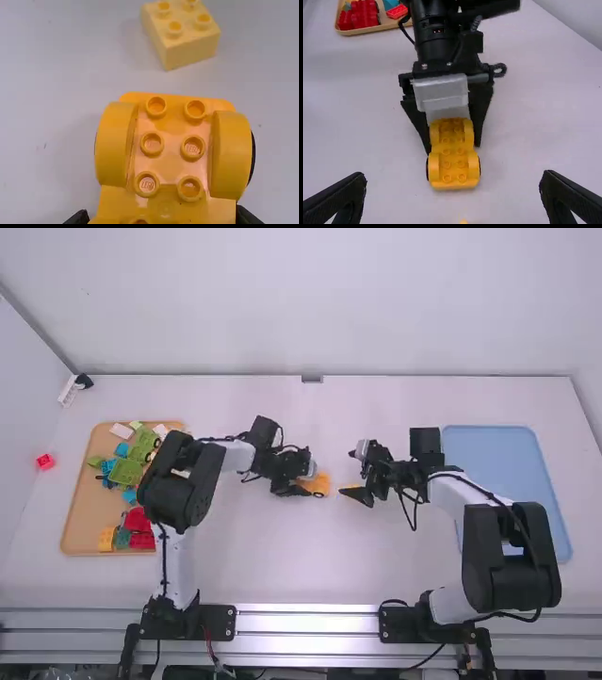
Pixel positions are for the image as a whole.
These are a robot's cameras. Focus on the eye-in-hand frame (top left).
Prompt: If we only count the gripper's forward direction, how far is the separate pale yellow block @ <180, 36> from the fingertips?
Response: 5.7 centimeters

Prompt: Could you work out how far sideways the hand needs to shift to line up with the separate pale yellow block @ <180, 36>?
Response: right by 1.1 centimeters

